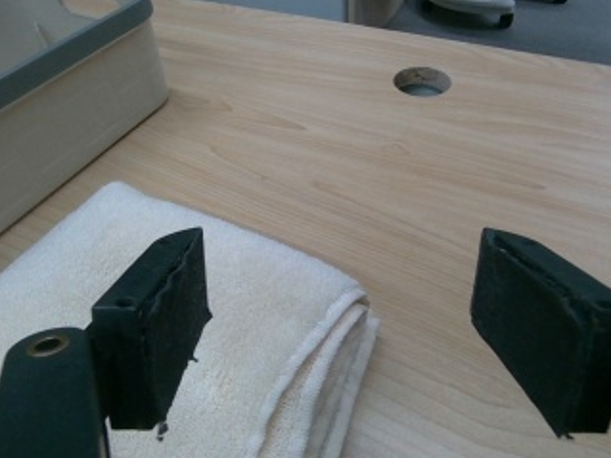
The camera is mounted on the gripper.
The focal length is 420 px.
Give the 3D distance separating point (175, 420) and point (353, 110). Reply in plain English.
Somewhere around 0.268 metres.
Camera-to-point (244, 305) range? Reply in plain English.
Roughly 0.170 metres.
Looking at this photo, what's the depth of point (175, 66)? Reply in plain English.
The depth is 0.414 metres.
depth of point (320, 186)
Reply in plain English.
It's 0.284 metres away.
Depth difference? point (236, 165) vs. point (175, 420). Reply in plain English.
About 0.155 metres.
